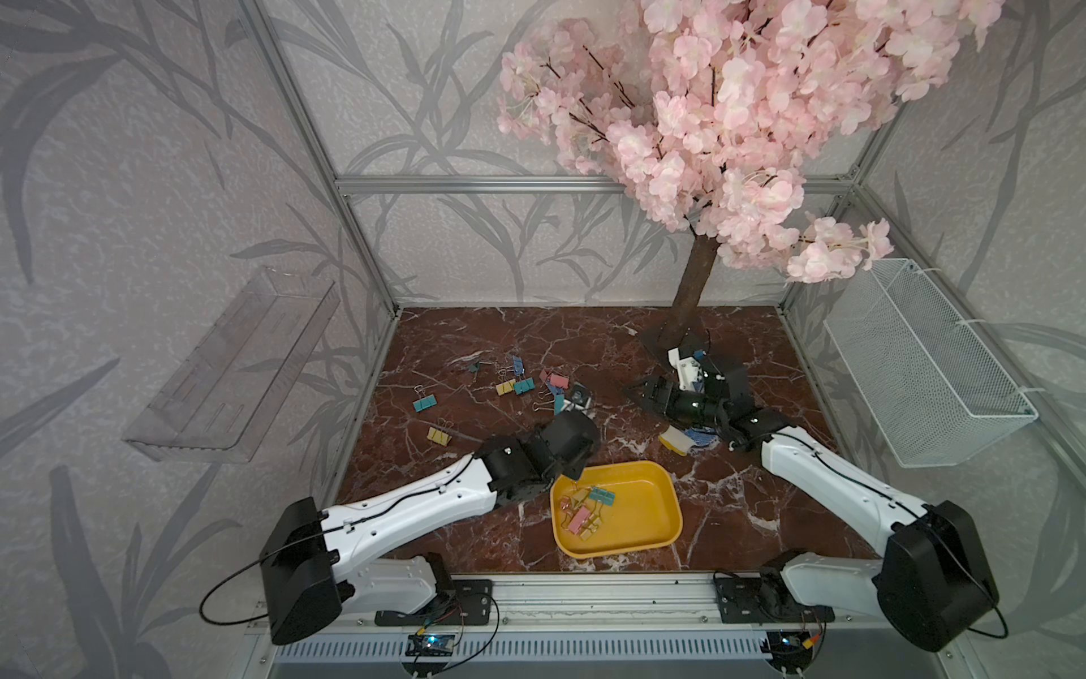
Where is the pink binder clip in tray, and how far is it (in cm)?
(577, 523), 80.1 cm
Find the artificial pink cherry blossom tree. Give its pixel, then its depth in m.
(698, 118), 0.481 m
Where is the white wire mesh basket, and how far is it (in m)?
(951, 404), 0.602 m
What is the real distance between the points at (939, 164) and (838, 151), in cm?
20.6
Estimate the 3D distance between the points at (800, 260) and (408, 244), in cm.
95.3
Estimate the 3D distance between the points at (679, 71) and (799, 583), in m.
0.701
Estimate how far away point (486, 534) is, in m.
0.833
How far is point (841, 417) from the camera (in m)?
1.041
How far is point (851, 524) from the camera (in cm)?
48.5
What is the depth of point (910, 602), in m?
0.418
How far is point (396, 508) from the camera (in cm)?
45.2
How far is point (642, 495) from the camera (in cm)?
87.9
